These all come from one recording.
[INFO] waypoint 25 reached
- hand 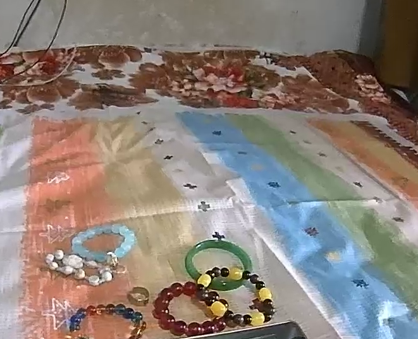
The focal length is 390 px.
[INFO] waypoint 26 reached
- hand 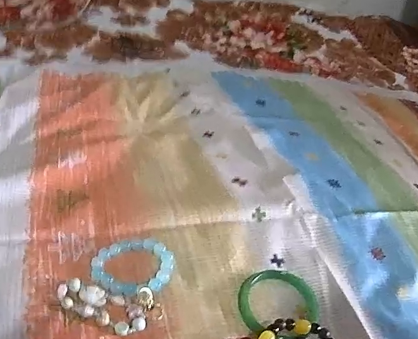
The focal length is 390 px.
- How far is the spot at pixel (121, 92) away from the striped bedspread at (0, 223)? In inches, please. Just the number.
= 12.8
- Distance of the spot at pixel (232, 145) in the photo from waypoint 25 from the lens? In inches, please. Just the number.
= 29.5
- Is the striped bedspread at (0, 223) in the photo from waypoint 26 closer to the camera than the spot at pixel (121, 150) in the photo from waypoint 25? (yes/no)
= Yes.
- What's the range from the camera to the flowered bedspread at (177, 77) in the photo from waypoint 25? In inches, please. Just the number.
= 42.2
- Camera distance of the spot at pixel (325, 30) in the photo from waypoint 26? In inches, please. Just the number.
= 41.7
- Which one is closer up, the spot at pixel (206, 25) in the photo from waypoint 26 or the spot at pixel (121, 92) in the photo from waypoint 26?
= spot at pixel (121, 92) in the photo from waypoint 26
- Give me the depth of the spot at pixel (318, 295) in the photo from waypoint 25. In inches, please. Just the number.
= 15.8
